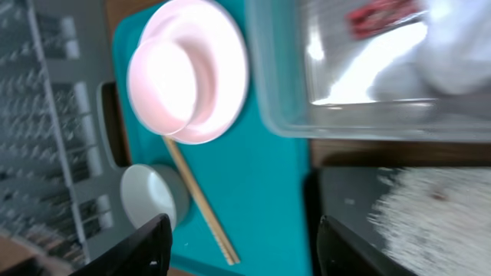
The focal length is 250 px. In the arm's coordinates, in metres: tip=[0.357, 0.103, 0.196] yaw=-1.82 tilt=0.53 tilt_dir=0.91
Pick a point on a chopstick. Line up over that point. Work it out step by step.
Chopstick: pixel (225, 246)
Where the gripper would land: (333, 133)
Gap right in the image ≈ -0.137 m
Gap up in the image ≈ -0.187 m
Image right, in the arm's axes = (cos(yaw), sin(yaw)) = (cos(-1.82), sin(-1.82)) = (-0.247, -0.969)
Image up, in the arm's axes = (-sin(yaw), cos(yaw)) = (0.969, -0.247)
Move = gap right × image right + gap up × image up = -0.137 × (-0.247, -0.969) + (-0.187) × (0.969, -0.247) = (-0.147, 0.179) m
New position = tip + move = (0.357, 0.103) + (-0.147, 0.179) = (0.210, 0.282) m
Length of the move = √((-0.147)² + 0.179²) = 0.232 m
Already lined up (within 0.02 m)? 0.232 ≥ 0.02, so no
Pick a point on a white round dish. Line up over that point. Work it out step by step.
White round dish: pixel (154, 192)
Where the gripper would land: (333, 133)
Gap right in the image ≈ -0.281 m
Gap up in the image ≈ -0.131 m
Image right, in the arm's axes = (cos(yaw), sin(yaw)) = (cos(-1.82), sin(-1.82)) = (-0.247, -0.969)
Image up, in the arm's axes = (-sin(yaw), cos(yaw)) = (0.969, -0.247)
Move = gap right × image right + gap up × image up = -0.281 × (-0.247, -0.969) + (-0.131) × (0.969, -0.247) = (-0.058, 0.305) m
New position = tip + move = (0.357, 0.103) + (-0.058, 0.305) = (0.299, 0.408) m
Length of the move = √((-0.058)² + 0.305²) = 0.310 m
Already lined up (within 0.02 m)? 0.310 ≥ 0.02, so no
